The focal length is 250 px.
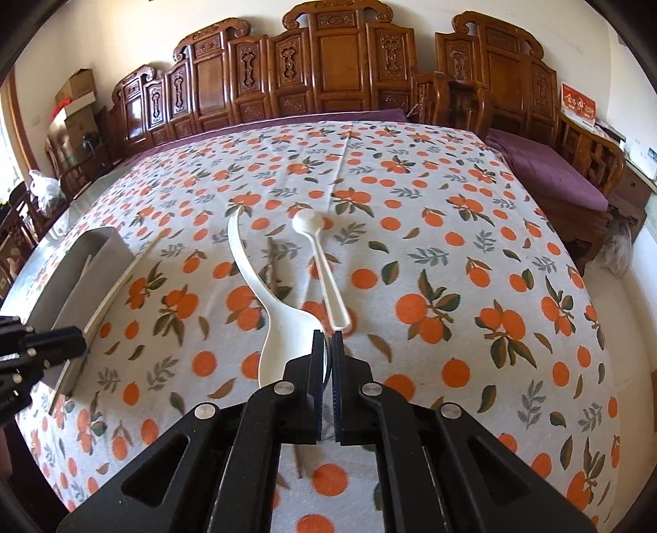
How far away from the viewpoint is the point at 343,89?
0.937m

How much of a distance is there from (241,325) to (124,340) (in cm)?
13.3

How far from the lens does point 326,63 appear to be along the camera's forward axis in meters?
0.868

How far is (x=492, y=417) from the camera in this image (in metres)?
0.119

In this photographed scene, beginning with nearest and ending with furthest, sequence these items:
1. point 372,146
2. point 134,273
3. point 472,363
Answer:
point 472,363 < point 134,273 < point 372,146

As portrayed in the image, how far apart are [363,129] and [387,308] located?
0.437 m

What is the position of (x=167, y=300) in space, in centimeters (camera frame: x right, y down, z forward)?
(-15.4, 2.3, 20.9)

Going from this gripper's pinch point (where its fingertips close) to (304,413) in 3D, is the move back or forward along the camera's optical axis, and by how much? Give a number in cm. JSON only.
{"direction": "back", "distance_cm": 5.7}

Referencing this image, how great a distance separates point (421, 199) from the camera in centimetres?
27.4

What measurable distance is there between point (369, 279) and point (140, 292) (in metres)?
0.238

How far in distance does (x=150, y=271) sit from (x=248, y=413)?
0.254 meters

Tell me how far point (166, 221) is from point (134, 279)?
11.0 cm

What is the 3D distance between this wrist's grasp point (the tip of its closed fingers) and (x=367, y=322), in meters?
0.057

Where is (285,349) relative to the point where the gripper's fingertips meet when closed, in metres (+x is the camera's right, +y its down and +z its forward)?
(-0.026, 0.007, 0.017)

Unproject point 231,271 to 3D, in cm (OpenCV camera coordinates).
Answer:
(-8.9, -0.5, 22.5)

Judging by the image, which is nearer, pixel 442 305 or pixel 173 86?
pixel 442 305

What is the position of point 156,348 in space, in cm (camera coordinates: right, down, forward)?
(-14.7, 6.2, 17.5)

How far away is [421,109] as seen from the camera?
28.22 inches

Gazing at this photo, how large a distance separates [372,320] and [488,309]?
97 millimetres

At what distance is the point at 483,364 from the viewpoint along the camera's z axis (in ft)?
0.476

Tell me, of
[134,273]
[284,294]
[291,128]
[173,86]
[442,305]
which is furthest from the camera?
[173,86]

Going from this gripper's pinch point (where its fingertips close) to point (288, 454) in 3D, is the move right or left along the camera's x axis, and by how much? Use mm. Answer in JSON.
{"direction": "left", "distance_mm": 24}

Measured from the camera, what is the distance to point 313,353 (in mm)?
102

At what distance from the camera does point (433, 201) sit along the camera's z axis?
0.272m

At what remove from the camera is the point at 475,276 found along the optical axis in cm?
19.5

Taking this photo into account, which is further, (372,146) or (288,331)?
(372,146)
